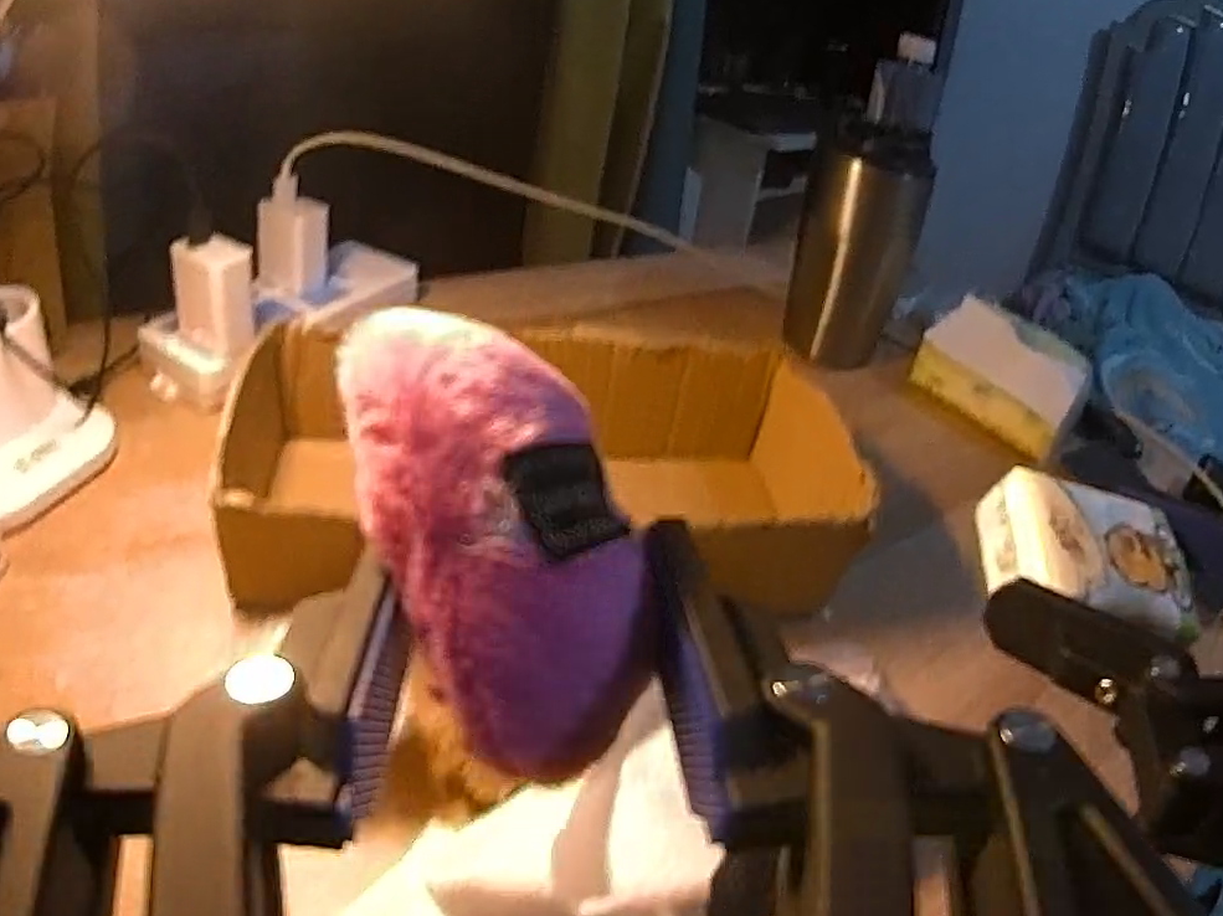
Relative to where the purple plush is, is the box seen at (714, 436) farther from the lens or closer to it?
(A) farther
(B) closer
(A) farther
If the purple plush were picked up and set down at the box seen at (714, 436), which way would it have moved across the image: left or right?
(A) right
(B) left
(A) right
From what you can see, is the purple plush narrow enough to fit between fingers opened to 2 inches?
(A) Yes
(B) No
(A) Yes
